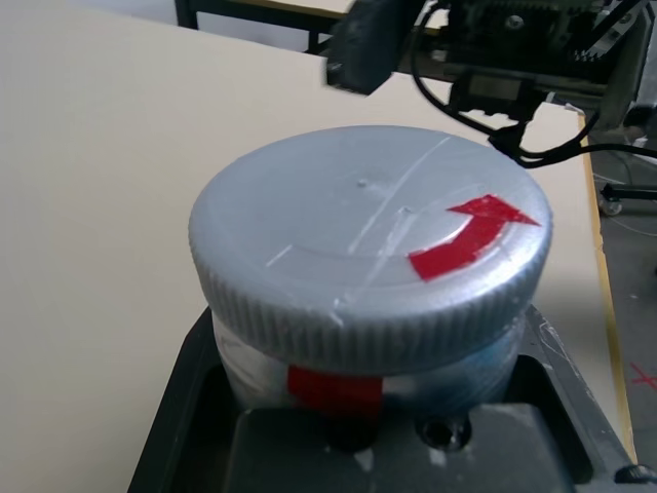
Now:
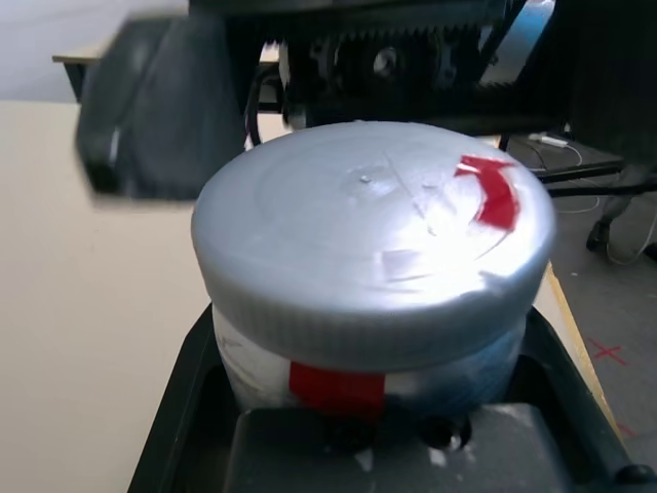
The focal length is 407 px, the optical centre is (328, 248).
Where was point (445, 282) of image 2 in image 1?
moved
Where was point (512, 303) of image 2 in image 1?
on the gripper
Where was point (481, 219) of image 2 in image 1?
moved
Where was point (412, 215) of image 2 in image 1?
moved
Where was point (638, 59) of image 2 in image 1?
out of view
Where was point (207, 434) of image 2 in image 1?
on the gripper
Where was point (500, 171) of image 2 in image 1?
moved
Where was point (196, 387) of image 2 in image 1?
on the gripper
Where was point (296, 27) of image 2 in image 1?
out of view
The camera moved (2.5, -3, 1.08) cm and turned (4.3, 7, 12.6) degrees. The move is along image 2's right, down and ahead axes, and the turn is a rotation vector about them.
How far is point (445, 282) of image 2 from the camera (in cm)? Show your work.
Match in image 1: it moved, so can't triangulate
Depth by eye ≈ 5.5 cm
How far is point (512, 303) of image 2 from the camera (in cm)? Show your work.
Match in image 1: it moves with the camera, so can't triangulate
Depth by eye ≈ 5.6 cm
